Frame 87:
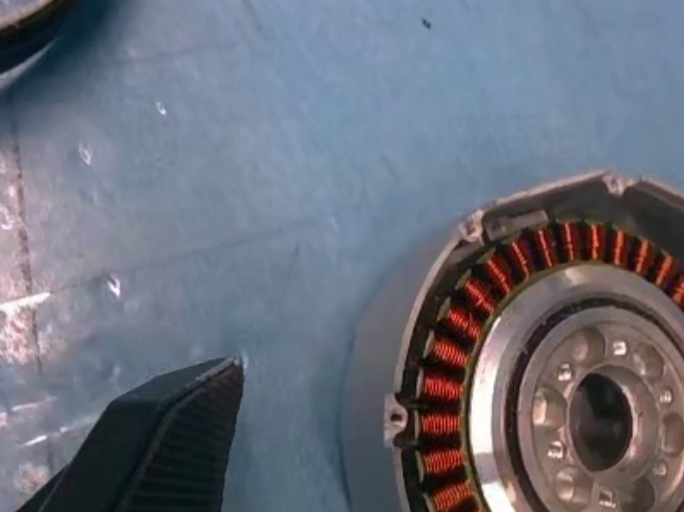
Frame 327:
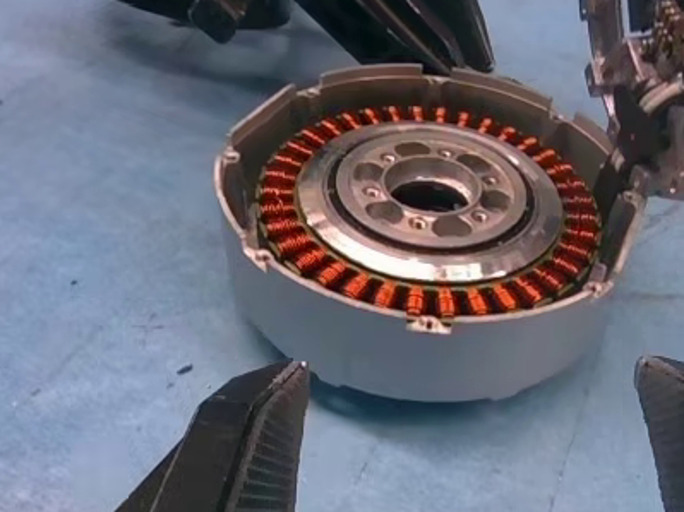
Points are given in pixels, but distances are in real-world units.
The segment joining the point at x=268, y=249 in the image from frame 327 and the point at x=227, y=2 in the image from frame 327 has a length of 10.5 cm.
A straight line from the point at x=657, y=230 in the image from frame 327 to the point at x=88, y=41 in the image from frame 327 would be 21.1 cm long.
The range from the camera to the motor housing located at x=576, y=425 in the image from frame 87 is 12.7 cm.
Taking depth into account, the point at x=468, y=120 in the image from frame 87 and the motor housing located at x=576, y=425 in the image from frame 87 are 7.4 cm apart.
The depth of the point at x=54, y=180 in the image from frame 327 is 20.3 cm.
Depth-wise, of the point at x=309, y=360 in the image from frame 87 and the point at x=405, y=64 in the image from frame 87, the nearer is the point at x=309, y=360 in the image from frame 87.
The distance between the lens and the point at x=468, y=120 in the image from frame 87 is 16.0 cm.
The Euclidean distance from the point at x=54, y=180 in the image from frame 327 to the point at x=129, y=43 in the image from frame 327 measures 8.2 cm.
